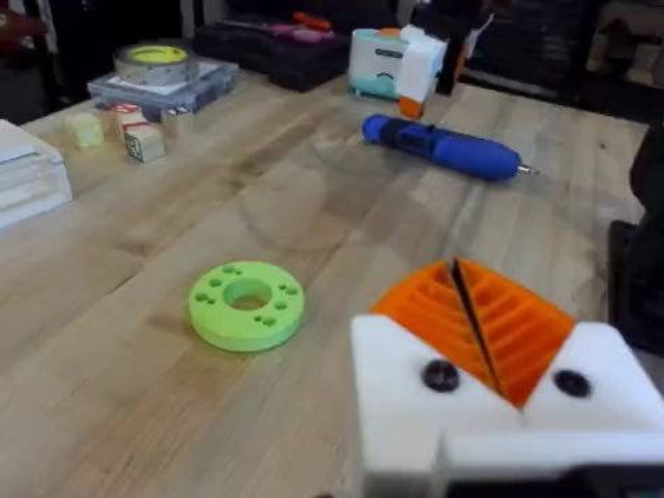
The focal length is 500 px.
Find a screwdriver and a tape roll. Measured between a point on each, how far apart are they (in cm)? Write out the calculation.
Screwdriver: at (480, 158), depth ≈ 60.3 cm
Tape roll: at (155, 64), depth ≈ 68.1 cm
Offset across the image ≈ 44.0 cm
Depth offset = 68.1 − 60.3 = 7.8 cm
Straight-line distance = √(offset across the image² + depth offset²) = √(44.0² + 7.8²) = 44.7 cm
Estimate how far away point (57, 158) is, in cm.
47.5
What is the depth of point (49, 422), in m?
0.310
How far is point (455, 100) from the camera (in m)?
0.855
